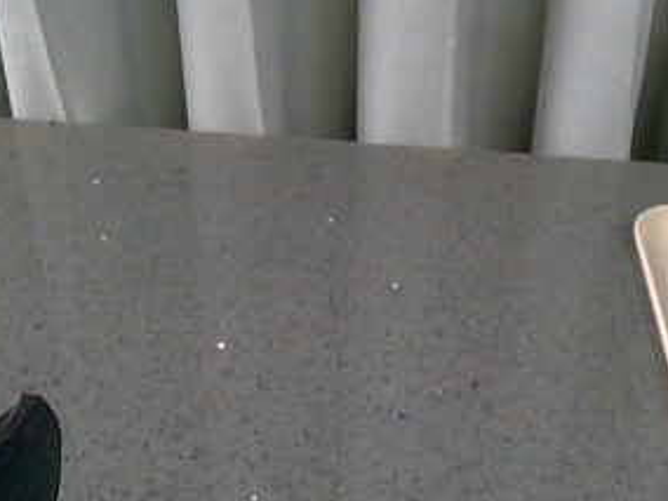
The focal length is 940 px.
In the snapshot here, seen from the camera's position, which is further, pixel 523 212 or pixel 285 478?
pixel 523 212

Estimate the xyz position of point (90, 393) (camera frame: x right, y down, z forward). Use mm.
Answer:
(-122, 72, 475)

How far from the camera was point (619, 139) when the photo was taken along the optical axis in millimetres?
695

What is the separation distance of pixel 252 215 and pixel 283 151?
97mm

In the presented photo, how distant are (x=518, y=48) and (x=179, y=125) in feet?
0.92

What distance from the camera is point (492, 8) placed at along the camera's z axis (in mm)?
669

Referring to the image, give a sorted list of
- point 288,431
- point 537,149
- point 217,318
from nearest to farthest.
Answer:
point 288,431 < point 217,318 < point 537,149

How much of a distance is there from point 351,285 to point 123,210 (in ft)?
0.58

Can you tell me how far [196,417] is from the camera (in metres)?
0.46

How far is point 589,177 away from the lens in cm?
68.1

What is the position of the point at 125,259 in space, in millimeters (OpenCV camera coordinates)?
(-128, 6, 581)

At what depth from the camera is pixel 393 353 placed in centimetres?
50.5

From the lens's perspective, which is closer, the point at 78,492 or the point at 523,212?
the point at 78,492

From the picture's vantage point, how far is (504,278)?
565mm

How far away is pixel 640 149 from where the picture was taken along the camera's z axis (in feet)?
2.40

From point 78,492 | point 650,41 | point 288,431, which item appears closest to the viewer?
point 78,492

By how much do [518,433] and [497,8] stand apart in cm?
34.3

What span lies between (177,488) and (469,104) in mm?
399

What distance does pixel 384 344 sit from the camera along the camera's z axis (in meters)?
0.51

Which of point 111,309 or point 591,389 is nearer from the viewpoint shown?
point 591,389

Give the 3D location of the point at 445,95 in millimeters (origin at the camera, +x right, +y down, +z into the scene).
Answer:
(83, -114, 689)

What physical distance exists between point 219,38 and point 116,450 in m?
0.35

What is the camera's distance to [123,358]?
1.639 ft
